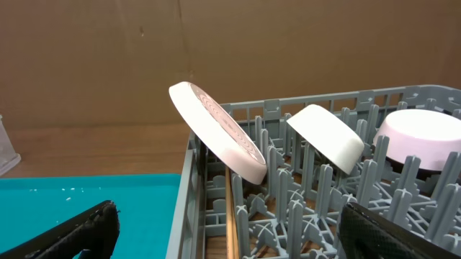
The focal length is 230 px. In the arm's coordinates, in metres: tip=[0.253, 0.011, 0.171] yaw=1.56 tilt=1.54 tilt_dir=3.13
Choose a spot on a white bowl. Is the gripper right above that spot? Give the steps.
White bowl: pixel (212, 123)
Going straight down, the gripper lands: below the image
Error right in the image ~ -0.022 m
Error up in the image ~ 0.158 m
Image right, in the arm's axes = (cos(yaw), sin(yaw)) = (cos(1.56), sin(1.56)) = (0.011, 1.000)
Image up, in the arm's axes = (-sin(yaw), cos(yaw)) = (-1.000, 0.011)
Move = error right * image right + error up * image up = -0.022 * (0.011, 1.000) + 0.158 * (-1.000, 0.011) = (-0.158, -0.020) m
Goal = tip + move = (0.253, 0.011) + (-0.158, -0.020) = (0.095, -0.009) m
Distance to move = sqrt((-0.158)**2 + (-0.020)**2) = 0.159 m
Lined up (within 0.02 m)? 0.159 >= 0.02, so no
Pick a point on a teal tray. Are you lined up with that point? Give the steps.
Teal tray: pixel (40, 201)
Going straight down, the gripper lands: below the image
Error right in the image ~ -0.332 m
Error up in the image ~ 0.221 m
Image right, in the arm's axes = (cos(yaw), sin(yaw)) = (cos(1.56), sin(1.56)) = (0.011, 1.000)
Image up, in the arm's axes = (-sin(yaw), cos(yaw)) = (-1.000, 0.011)
Move = error right * image right + error up * image up = -0.332 * (0.011, 1.000) + 0.221 * (-1.000, 0.011) = (-0.225, -0.330) m
Goal = tip + move = (0.253, 0.011) + (-0.225, -0.330) = (0.028, -0.319) m
Distance to move = sqrt((-0.225)**2 + (-0.330)**2) = 0.399 m
Lined up (within 0.02 m)? 0.399 >= 0.02, so no
